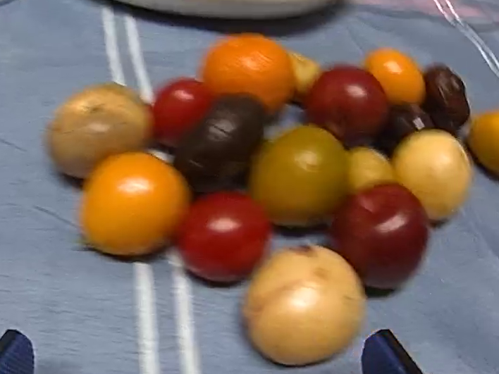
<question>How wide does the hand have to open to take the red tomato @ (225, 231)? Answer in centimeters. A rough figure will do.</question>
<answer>3 centimeters</answer>
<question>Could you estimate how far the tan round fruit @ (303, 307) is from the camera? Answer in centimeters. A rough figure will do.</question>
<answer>13 centimeters</answer>
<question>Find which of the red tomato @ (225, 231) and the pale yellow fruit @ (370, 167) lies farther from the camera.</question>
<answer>the pale yellow fruit</answer>
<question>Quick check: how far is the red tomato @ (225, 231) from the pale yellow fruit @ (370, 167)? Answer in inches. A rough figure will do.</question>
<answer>3 inches</answer>
